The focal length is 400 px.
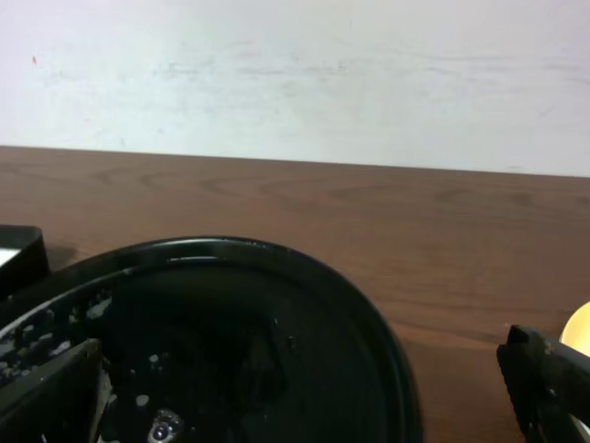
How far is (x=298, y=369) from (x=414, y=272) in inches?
6.13

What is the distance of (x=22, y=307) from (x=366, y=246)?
330mm

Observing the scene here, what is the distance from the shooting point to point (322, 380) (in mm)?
276

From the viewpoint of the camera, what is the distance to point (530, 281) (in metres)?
0.35

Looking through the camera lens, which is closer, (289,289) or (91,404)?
(91,404)

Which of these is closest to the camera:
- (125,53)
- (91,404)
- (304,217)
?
(91,404)

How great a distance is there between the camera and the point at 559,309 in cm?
32.1

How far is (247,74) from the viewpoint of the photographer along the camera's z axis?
59.2 centimetres

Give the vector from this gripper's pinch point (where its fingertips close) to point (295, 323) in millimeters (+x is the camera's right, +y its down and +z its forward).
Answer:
(1, 48, 229)

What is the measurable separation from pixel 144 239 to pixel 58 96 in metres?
0.43

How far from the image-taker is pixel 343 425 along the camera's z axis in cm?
24.7

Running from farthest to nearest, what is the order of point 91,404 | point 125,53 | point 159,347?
point 125,53 > point 159,347 > point 91,404

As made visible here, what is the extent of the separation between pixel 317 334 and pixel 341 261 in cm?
10.3

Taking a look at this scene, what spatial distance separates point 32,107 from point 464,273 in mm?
796

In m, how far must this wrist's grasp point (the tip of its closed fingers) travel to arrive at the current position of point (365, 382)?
0.20

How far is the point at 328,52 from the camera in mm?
543

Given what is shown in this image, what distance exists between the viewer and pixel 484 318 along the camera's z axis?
32.0 centimetres

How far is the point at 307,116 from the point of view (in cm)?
59.6

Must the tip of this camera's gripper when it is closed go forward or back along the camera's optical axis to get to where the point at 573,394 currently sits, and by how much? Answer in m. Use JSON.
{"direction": "back", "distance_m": 0.023}

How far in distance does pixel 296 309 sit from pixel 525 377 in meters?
0.26

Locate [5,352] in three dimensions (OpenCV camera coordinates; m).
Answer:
(-0.232, 0.105, 0.318)

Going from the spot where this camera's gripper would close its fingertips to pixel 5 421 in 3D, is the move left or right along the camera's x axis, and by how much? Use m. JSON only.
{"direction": "left", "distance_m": 0.046}

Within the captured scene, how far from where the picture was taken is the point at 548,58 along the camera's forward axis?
18.56 inches

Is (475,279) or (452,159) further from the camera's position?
(452,159)

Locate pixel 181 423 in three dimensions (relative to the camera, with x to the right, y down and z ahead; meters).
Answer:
(-0.073, 0.130, 0.256)

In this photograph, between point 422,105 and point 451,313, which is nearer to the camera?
point 451,313

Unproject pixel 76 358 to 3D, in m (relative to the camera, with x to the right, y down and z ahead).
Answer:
(-0.046, 0.029, 0.084)
